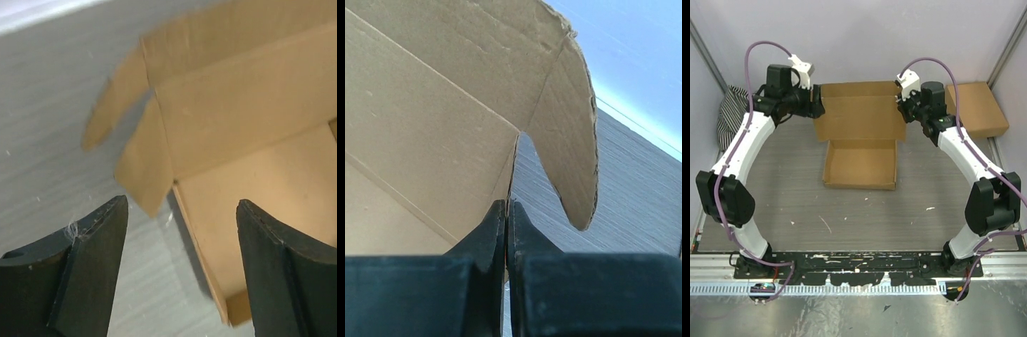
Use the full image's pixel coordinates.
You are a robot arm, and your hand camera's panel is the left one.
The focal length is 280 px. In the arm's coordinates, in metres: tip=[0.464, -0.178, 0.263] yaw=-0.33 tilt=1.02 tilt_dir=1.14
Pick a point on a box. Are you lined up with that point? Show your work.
Box: pixel (276, 187)
Going straight down, the gripper lands at: (153, 200)
Gap right in the image ≈ 0.182 m
Gap up in the image ≈ 0.021 m
Image right, in the arm's axes = (cos(yaw), sin(yaw)) = (cos(-0.33), sin(-0.33)) = (0.946, -0.324)
Image up, in the arm's axes = (-sin(yaw), cos(yaw)) = (0.324, 0.946)
Move = gap right × image right + gap up × image up = 0.182 × (0.946, -0.324) + 0.021 × (0.324, 0.946) = (0.179, -0.039) m
New position = tip + move = (0.464, -0.178) + (0.179, -0.039) = (0.643, -0.217) m
Distance to move = √(0.179² + (-0.039)²) = 0.183 m
Lined up (within 0.02 m)? 0.183 ≥ 0.02, so no
